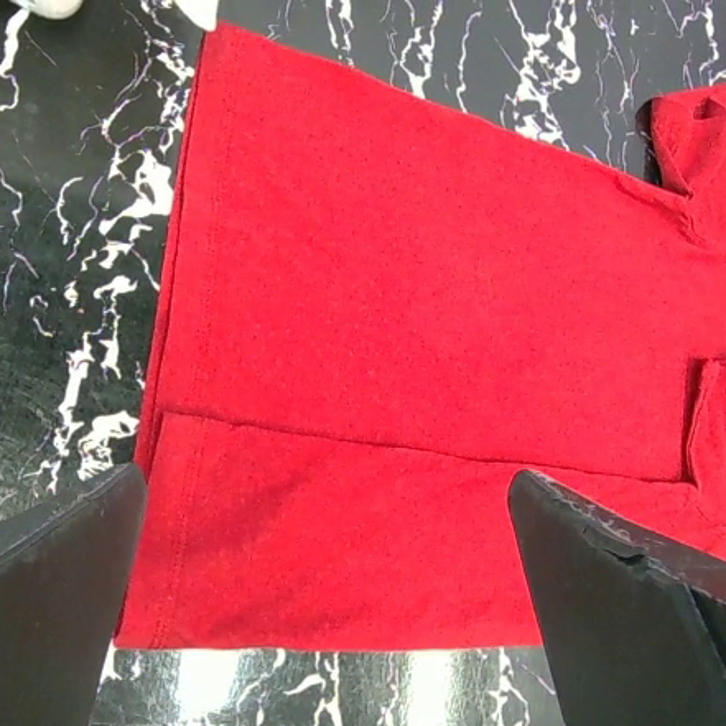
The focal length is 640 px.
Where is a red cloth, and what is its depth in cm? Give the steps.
Position in the image: (422, 303)
Edges: (487, 644), (492, 126)
Apparent span = sqrt((492 - 487)^2 + (644 - 126)^2) = 518 px
Actual span ≈ 36.2 cm
Distance = focal length * actual span / apparent span = 640 * 36.2 / 518 = 44.7 cm
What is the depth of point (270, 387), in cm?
37.6
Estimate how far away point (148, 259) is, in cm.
36.3
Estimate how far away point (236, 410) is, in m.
0.366
